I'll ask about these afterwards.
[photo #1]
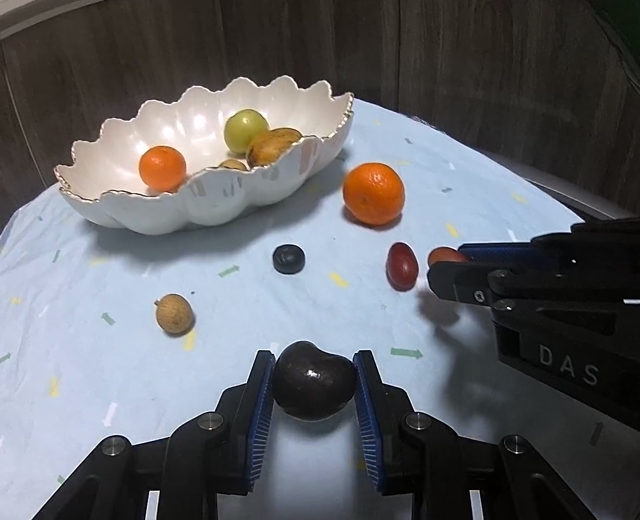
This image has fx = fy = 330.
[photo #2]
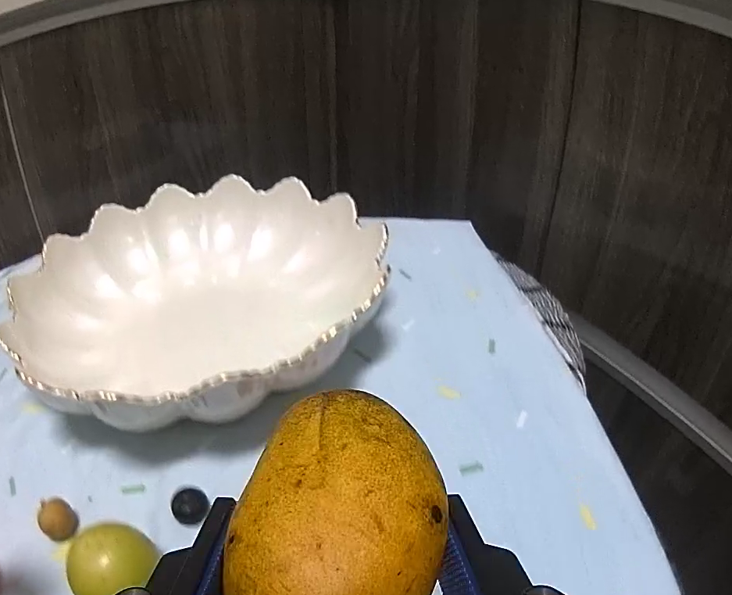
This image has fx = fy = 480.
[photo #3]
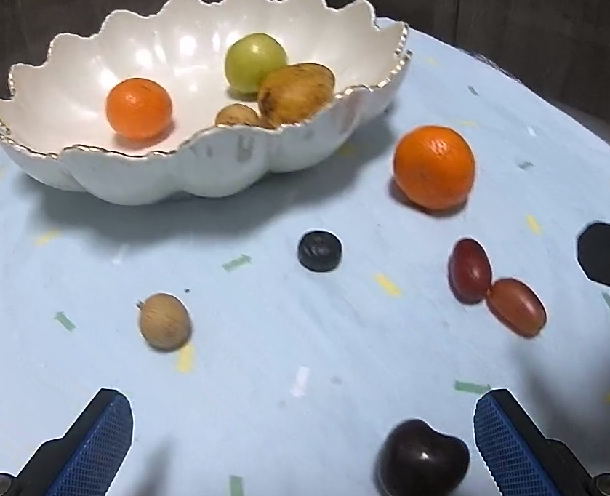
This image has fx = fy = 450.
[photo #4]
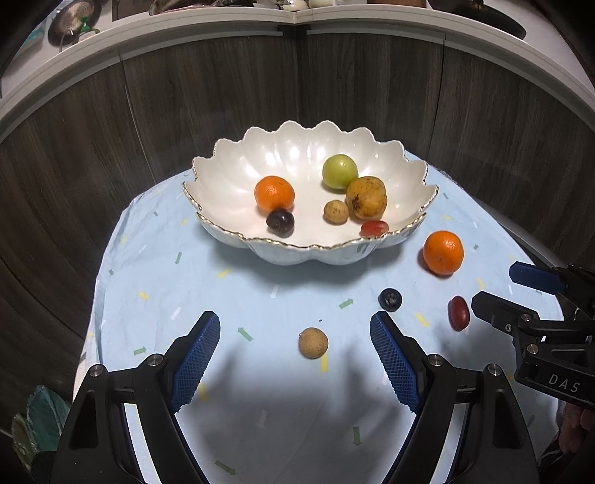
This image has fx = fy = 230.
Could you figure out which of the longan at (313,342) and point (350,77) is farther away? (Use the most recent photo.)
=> point (350,77)
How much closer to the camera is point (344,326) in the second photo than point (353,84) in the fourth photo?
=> 16.9cm
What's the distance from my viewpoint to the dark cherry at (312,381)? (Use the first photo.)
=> 10.1cm
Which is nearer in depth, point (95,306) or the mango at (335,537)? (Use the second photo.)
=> the mango at (335,537)
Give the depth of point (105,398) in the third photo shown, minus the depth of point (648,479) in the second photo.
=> -31.9cm
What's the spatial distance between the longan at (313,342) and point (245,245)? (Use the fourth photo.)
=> 8.9cm
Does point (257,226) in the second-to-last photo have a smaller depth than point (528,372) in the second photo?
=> yes
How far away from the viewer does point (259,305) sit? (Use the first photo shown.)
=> 18.7cm
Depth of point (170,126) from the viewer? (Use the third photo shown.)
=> 30.1cm
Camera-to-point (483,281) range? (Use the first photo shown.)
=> 11.9cm
